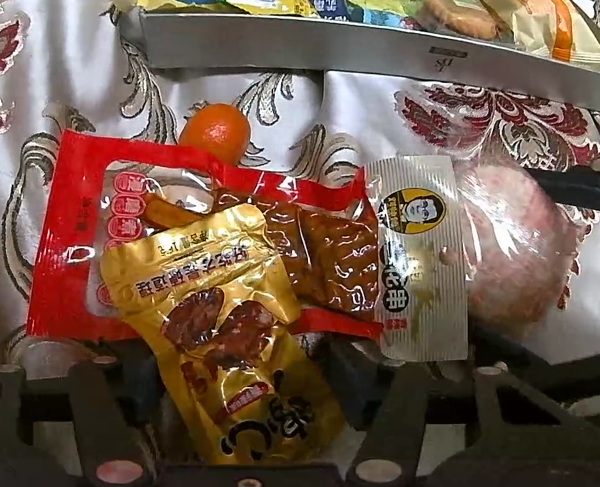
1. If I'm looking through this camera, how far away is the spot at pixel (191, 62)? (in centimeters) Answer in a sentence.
I'd estimate 22.7 cm.
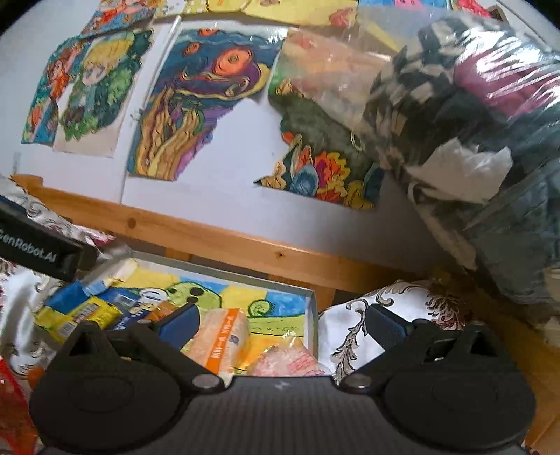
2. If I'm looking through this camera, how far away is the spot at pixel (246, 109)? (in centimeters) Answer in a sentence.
I'd estimate 46.6 cm.
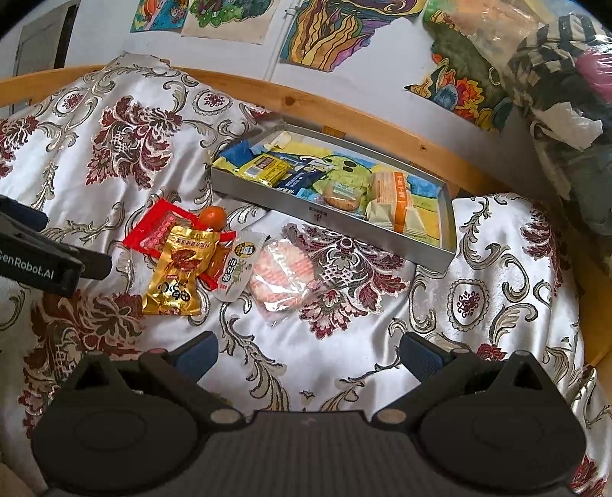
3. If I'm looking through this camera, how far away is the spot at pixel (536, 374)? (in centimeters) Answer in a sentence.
I'd estimate 6.0 cm.
